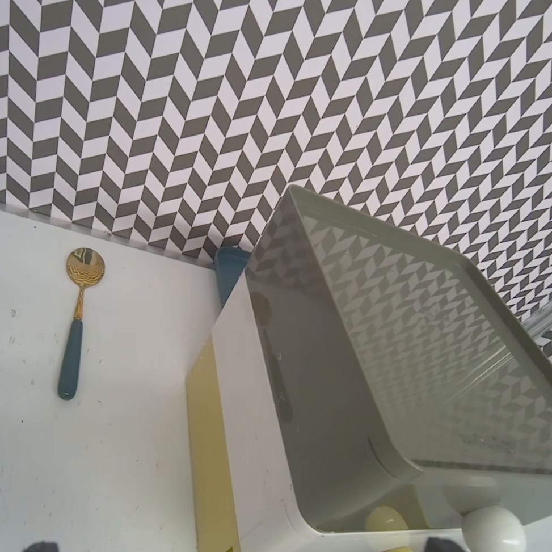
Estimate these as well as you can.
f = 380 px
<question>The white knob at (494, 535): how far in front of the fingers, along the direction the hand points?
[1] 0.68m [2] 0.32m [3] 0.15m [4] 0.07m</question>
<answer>[4]</answer>
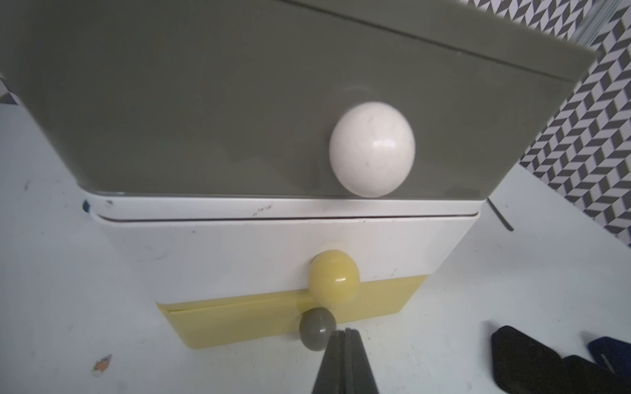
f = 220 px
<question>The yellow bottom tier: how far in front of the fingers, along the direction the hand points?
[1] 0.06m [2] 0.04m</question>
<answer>[2]</answer>
